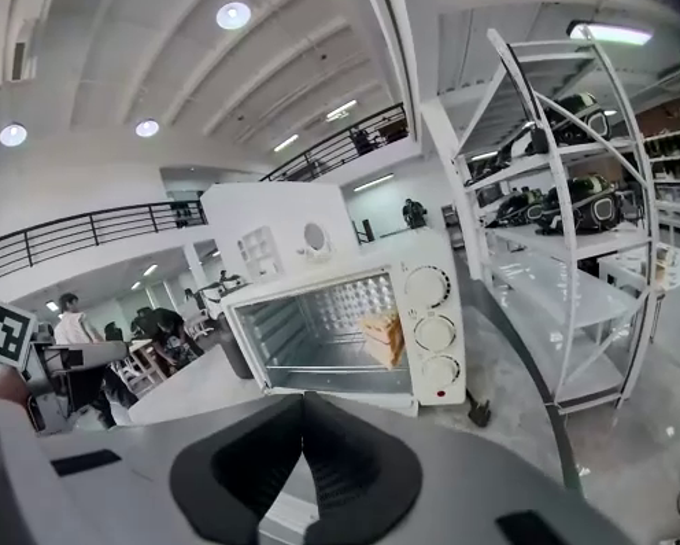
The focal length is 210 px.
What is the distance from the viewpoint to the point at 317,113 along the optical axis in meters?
6.438

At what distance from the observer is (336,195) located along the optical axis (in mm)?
3914

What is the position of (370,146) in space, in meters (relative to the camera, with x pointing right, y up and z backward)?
(0.860, 3.231, -5.016)

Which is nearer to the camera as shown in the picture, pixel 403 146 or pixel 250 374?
pixel 250 374

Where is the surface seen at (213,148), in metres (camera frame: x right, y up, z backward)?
(-4.056, 4.276, -5.663)

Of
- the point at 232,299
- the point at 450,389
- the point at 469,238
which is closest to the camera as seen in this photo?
the point at 450,389

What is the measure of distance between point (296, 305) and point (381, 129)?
18.647 ft

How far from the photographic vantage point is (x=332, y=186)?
3.895 metres

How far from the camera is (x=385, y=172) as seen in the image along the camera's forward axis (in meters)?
5.360

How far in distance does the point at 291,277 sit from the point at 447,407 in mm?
333

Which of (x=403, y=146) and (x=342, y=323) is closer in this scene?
(x=342, y=323)

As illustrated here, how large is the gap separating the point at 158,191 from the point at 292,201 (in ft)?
12.560

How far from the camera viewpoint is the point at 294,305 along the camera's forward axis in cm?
56.7

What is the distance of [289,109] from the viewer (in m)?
6.199

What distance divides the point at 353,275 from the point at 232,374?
1.955 feet

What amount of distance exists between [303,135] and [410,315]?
8.991 meters

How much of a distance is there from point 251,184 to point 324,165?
2205mm

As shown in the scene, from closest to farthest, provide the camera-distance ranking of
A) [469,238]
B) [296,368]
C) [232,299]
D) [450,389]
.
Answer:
[450,389] < [232,299] < [296,368] < [469,238]

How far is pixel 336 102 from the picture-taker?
6223 mm

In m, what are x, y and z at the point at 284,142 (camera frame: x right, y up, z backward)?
(-2.035, 5.237, -7.420)

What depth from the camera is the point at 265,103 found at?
5398 mm

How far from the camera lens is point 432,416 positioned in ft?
0.925

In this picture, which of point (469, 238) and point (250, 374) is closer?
point (250, 374)
